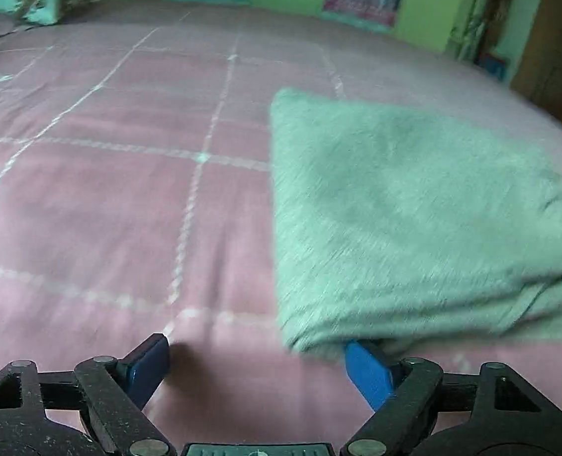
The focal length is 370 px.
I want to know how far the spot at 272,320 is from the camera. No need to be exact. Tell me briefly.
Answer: Looking through the camera, the spot at 272,320 is about 8 in away.
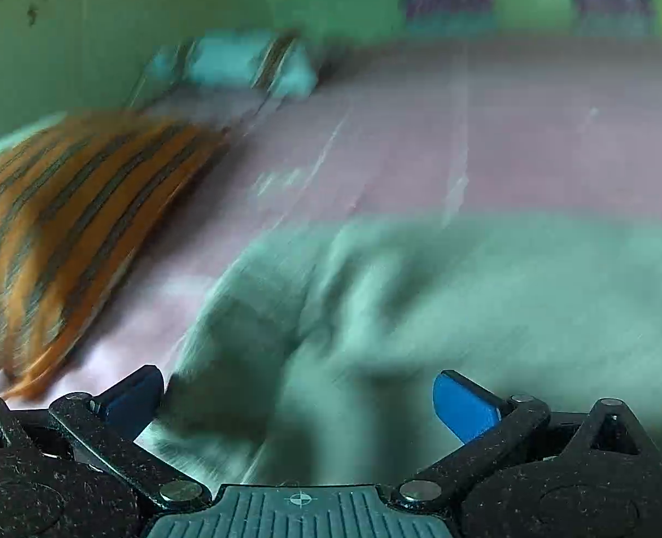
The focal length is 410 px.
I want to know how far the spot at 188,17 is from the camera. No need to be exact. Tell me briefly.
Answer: Looking through the camera, the spot at 188,17 is about 43 in away.
